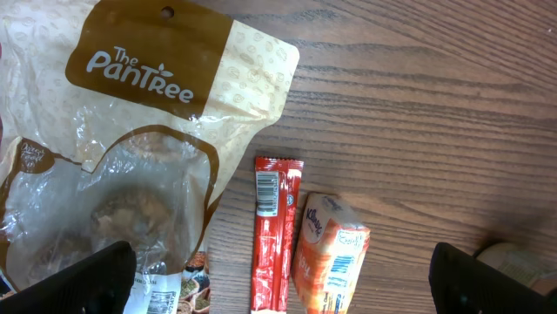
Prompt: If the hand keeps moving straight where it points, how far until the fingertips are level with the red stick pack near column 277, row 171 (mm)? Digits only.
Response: 101

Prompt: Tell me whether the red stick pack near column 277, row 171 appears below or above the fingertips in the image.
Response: Above

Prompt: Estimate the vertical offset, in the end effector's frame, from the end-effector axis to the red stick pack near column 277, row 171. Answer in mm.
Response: 22 down

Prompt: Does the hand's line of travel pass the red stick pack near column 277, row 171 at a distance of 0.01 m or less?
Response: No

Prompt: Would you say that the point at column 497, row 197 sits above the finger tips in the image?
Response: Yes

